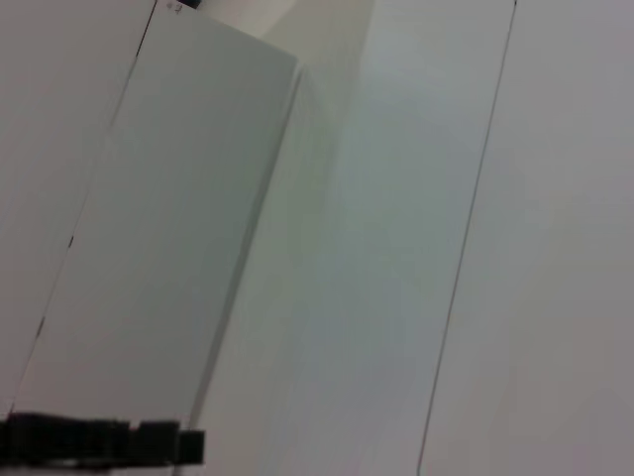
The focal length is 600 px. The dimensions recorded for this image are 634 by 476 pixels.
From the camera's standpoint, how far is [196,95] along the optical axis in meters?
1.350

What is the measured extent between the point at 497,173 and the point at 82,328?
3.078 ft

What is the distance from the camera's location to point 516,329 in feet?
1.923

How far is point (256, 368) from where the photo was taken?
1098 mm

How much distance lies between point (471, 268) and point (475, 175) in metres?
0.116

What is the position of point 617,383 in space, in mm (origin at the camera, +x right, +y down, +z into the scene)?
(233, 113, 480)

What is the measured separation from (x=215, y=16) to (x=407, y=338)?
2.058 m

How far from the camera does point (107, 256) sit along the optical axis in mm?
1273

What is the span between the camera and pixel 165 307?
51.53 inches

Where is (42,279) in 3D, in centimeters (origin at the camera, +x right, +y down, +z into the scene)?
(-57.1, 7.9, 122.9)

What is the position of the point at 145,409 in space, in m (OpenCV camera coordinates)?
(-0.380, 0.359, 1.286)

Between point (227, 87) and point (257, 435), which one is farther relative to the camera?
point (227, 87)

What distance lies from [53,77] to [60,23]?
11.7cm

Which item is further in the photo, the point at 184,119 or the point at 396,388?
the point at 184,119

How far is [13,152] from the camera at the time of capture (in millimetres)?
1220

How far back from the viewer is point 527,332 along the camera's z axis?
0.574 metres

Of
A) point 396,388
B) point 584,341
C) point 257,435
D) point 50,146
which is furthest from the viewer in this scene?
point 50,146

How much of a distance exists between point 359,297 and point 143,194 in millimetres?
657

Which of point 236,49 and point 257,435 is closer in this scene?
point 257,435

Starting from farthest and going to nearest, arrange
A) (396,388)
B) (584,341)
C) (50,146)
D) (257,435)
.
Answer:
(50,146) > (257,435) > (396,388) > (584,341)

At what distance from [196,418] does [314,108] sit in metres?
0.714

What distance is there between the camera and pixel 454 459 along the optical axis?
0.605 metres

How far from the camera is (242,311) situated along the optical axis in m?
1.262
